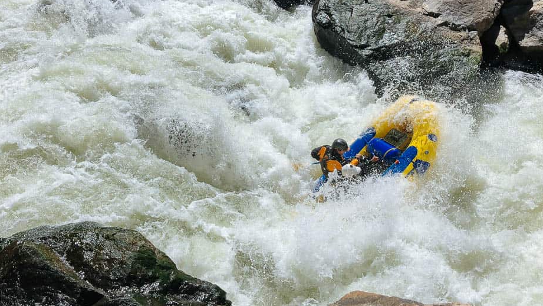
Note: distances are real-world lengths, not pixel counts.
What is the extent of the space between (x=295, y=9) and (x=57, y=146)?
513 centimetres

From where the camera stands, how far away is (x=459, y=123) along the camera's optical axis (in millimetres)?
6447

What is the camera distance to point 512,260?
16.7 ft

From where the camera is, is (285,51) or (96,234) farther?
(285,51)

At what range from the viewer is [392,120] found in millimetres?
6420

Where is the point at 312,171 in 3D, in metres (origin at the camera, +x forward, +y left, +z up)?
(6.23, -0.49, -0.22)

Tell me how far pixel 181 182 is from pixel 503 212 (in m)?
3.46

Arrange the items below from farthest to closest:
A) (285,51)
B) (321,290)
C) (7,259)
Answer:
(285,51)
(321,290)
(7,259)

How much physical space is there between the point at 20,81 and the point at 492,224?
5.93 meters

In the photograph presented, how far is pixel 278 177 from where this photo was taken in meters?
6.11

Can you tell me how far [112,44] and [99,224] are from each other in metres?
4.15

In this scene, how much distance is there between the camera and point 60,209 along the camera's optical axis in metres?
5.02

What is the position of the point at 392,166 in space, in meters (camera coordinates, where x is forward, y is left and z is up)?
(5.85, -1.34, -0.15)

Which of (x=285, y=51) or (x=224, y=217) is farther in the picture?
(x=285, y=51)

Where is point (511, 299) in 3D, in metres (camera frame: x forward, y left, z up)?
(4.75, -2.14, -1.30)

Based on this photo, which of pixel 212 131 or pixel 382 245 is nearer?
pixel 382 245

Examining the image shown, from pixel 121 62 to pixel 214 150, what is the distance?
2183 millimetres

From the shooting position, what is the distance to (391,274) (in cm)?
493

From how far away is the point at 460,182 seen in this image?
5.91 metres

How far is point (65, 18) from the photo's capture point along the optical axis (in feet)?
27.5

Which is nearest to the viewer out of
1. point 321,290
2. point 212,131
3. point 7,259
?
point 7,259

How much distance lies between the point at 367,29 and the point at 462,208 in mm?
3351

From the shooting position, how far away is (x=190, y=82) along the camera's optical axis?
722 centimetres
